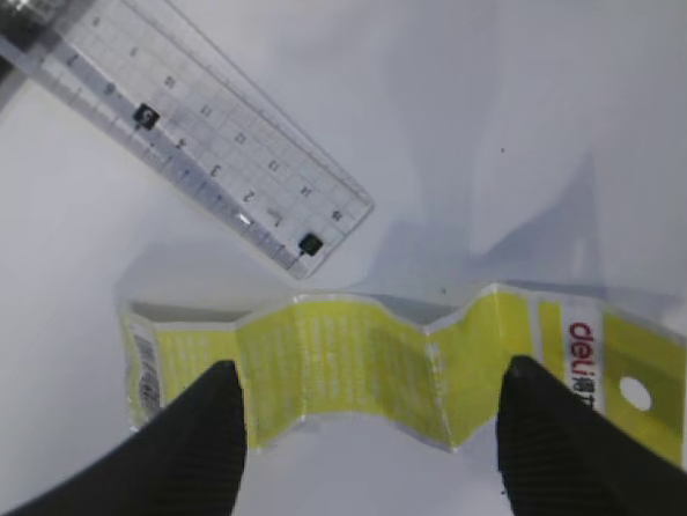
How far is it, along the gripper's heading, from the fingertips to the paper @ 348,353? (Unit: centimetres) 3.0 cm.
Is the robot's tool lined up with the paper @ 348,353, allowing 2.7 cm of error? Yes.
